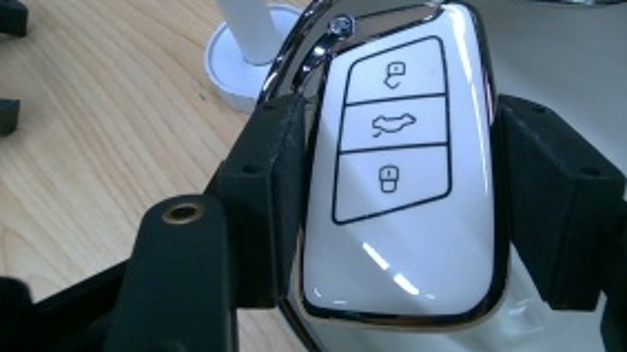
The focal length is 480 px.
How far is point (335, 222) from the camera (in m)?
0.094
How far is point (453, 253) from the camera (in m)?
0.087
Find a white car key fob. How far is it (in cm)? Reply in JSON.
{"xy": [404, 253], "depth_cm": 8.9}
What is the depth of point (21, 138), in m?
0.248
